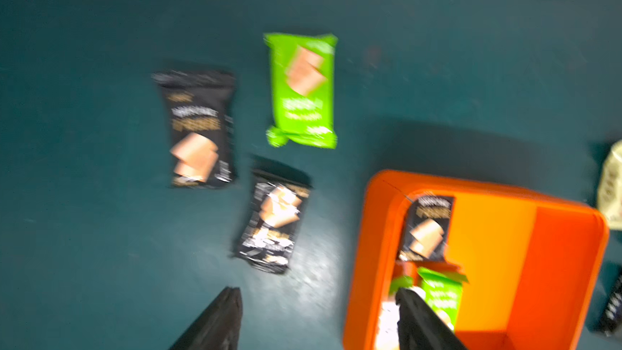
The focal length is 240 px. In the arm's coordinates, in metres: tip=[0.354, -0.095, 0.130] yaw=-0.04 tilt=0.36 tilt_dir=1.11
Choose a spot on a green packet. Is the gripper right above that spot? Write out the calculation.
Green packet: at (302, 56)
Where the gripper would land: (301, 217)
Error right in the image ≈ 0.002 m
Error up in the image ≈ 0.116 m
Image right, in the arm's axes = (cos(yaw), sin(yaw)) = (cos(-0.04), sin(-0.04)) = (0.999, -0.040)
Image up, in the arm's axes = (-sin(yaw), cos(yaw)) = (0.040, 0.999)
Move = error right × image right + error up × image up = 0.002 × (0.999, -0.040) + 0.116 × (0.040, 0.999) = (0.007, 0.116) m
Target = tip + move = (0.354, -0.095) + (0.007, 0.116) = (0.361, 0.021) m
Length of the move = √(0.007² + 0.116²) = 0.116 m
Lined up (within 0.02 m)? 0.116 ≥ 0.02, so no
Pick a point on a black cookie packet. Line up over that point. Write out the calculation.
Black cookie packet: at (264, 246)
Where the gripper would land: (301, 217)
Error right in the image ≈ -0.031 m
Error up in the image ≈ -0.021 m
Image right, in the arm's axes = (cos(yaw), sin(yaw)) = (cos(-0.04), sin(-0.04)) = (0.999, -0.040)
Image up, in the arm's axes = (-sin(yaw), cos(yaw)) = (0.040, 0.999)
Move = error right × image right + error up × image up = -0.031 × (0.999, -0.040) + (-0.021) × (0.040, 0.999) = (-0.032, -0.020) m
Target = tip + move = (0.354, -0.095) + (-0.032, -0.020) = (0.322, -0.115) m
Length of the move = √((-0.032)² + (-0.020)²) = 0.038 m
Already lined up (within 0.02 m)? 0.038 ≥ 0.02, so no
